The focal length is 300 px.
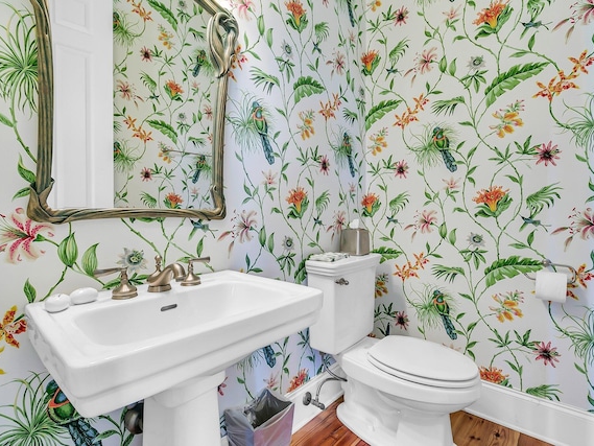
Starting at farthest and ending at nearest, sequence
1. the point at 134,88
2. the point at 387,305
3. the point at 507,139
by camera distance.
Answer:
the point at 387,305 > the point at 507,139 > the point at 134,88

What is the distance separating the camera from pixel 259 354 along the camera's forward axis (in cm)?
132

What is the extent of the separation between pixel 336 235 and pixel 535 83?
1213mm

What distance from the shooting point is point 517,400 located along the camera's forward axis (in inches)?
58.2

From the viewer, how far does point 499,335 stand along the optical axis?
5.02 feet

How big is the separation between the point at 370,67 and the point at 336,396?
2.04 meters

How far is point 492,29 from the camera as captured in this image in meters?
1.52

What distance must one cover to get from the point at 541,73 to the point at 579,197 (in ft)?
1.98

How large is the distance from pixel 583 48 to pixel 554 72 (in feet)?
0.39

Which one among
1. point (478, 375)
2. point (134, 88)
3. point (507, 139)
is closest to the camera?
point (134, 88)

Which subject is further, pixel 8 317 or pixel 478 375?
pixel 478 375

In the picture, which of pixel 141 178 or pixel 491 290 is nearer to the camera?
pixel 141 178

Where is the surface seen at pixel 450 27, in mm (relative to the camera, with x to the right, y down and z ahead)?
(836, -1065, 1638)

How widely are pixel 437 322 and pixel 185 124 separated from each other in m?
1.64

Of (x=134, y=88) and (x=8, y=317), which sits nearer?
(x=8, y=317)

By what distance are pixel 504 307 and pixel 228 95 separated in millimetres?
1654

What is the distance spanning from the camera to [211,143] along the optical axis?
115cm

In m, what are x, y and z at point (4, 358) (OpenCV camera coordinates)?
(-0.72, 0.33, 0.74)

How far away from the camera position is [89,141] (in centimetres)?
86

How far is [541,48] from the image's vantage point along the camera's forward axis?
4.60 ft

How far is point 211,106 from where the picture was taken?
1151 mm

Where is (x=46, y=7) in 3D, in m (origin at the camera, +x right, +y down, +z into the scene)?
(-0.65, -0.55, 0.77)

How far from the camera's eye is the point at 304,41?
156 cm
